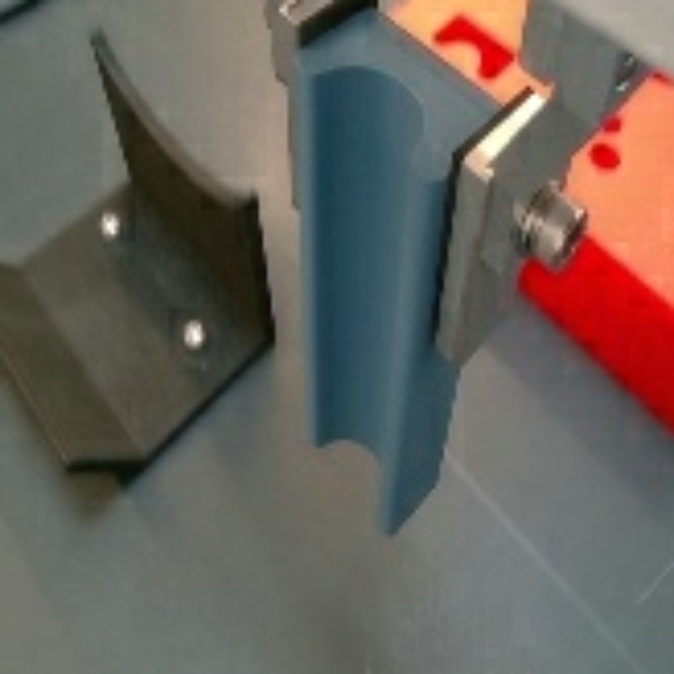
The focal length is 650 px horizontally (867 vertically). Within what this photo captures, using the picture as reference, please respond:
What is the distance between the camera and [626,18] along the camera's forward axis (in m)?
0.069

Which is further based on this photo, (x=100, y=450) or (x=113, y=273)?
(x=113, y=273)

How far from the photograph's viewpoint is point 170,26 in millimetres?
444

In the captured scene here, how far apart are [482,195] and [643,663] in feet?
0.671

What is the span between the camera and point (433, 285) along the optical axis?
123 millimetres

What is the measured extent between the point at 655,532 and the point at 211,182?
8.76 inches

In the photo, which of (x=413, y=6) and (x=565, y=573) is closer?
(x=565, y=573)

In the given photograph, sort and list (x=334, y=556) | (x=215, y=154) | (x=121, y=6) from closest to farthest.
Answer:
1. (x=334, y=556)
2. (x=215, y=154)
3. (x=121, y=6)

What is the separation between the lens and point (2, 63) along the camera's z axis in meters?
0.431

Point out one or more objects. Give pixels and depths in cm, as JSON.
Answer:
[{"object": "fixture", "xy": [108, 265], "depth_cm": 33.7}]

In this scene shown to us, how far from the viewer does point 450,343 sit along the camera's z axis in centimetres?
12.8

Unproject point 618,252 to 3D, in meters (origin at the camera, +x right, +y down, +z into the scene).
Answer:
(0.121, -0.027, 0.275)

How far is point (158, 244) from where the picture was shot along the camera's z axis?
1.122 feet

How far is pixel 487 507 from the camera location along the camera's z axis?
10.89 inches

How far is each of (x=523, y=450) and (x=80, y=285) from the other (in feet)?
0.746

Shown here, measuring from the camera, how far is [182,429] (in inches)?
11.65

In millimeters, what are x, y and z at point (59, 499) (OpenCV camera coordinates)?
(-122, 54, 284)

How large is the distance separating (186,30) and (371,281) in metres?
0.339
